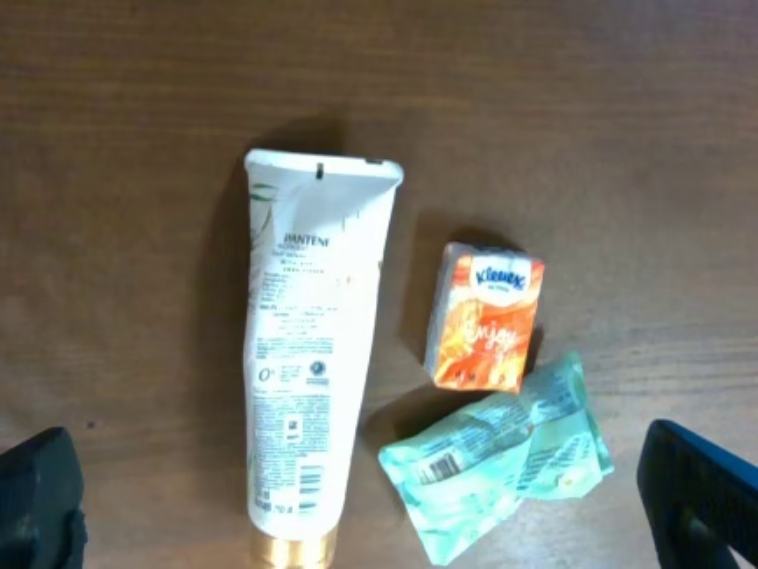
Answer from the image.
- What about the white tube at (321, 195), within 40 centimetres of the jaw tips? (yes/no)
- Yes
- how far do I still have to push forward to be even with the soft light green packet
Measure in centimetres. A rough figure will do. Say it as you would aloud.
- Sixteen centimetres
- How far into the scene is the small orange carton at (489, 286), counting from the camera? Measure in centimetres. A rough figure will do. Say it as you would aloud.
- Twenty-nine centimetres
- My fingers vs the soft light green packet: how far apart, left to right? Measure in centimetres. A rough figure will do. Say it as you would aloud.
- Eight centimetres right
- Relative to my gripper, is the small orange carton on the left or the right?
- Right
